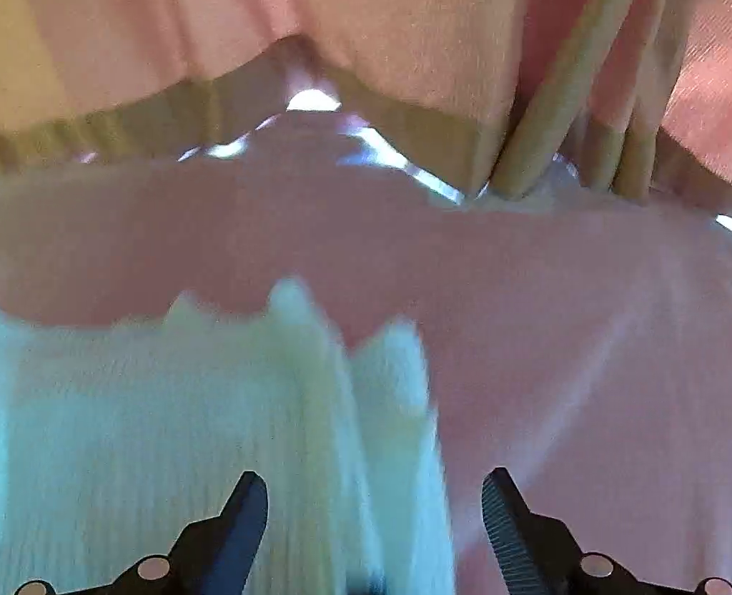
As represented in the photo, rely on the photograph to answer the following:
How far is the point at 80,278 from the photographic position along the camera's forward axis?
0.269m

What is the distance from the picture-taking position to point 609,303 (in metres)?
0.272

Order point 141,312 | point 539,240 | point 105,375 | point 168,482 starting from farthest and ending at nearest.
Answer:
point 539,240, point 141,312, point 105,375, point 168,482

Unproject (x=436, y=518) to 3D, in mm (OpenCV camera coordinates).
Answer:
(29, 91, 164)

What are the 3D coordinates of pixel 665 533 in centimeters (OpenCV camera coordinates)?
(15.9, 11.7, 16.5)

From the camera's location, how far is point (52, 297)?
0.845 ft

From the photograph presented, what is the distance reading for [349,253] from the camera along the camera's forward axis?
289 millimetres

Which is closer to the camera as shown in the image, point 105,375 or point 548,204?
point 105,375

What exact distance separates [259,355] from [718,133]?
43.3 centimetres

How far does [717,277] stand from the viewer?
12.16 inches

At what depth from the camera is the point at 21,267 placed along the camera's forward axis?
279 mm

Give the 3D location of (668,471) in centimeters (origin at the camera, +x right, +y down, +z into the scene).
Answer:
(17.1, 9.1, 18.9)

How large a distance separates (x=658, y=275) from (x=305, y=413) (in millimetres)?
293

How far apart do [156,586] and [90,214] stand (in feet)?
1.141

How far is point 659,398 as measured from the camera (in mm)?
222

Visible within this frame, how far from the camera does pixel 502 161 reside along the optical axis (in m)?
0.325

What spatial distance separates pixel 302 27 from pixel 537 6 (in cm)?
18.1

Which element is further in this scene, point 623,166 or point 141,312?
point 623,166

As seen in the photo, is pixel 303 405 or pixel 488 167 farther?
pixel 488 167

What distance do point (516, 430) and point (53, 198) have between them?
0.432 metres

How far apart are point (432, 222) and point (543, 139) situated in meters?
0.110

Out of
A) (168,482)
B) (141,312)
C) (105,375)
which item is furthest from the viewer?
(141,312)

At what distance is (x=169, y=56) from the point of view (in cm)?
29.8
